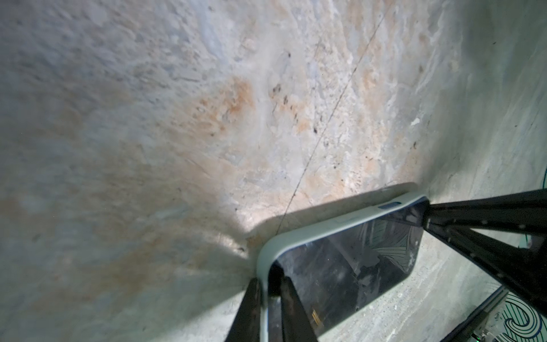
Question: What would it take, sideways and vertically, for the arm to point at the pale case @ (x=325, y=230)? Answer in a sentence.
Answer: 3.1 cm to the right and 1.7 cm up should do it.

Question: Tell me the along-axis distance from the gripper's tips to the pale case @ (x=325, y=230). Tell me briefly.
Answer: Approx. 1.8 cm.

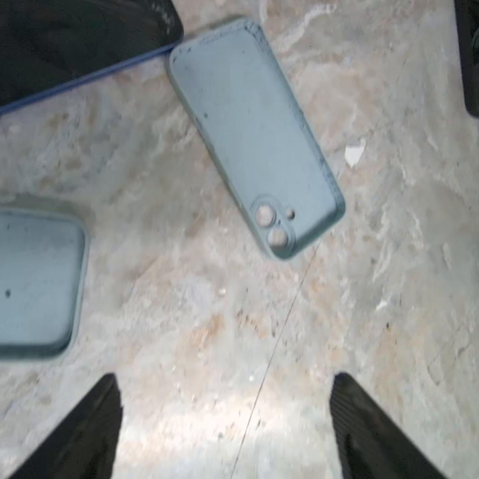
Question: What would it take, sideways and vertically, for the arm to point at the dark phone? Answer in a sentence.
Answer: 10.8 cm to the left and 9.6 cm up should do it.

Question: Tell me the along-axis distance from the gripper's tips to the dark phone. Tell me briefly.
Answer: Approx. 13.5 cm.

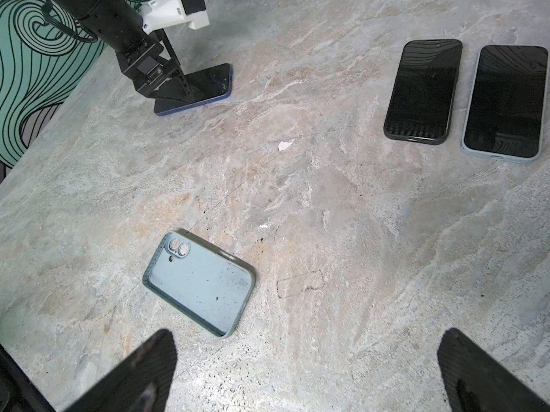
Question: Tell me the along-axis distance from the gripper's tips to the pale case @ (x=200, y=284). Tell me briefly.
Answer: Approx. 18.7 cm.

